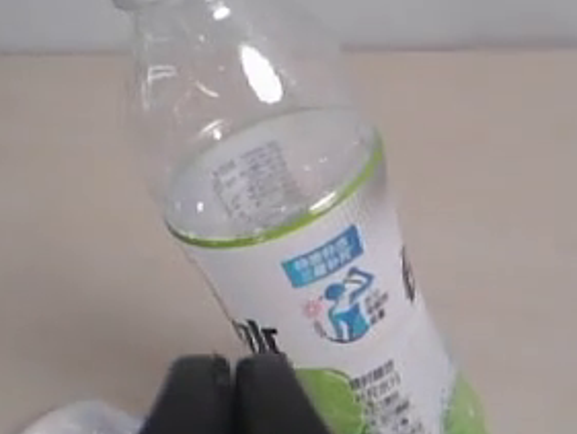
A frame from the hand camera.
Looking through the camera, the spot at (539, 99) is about 537 mm away.
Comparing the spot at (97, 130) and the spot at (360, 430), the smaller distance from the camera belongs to the spot at (360, 430).
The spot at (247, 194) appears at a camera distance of 274 mm.
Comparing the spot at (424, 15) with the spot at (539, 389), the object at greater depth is the spot at (424, 15).
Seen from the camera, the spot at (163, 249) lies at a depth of 544 mm.
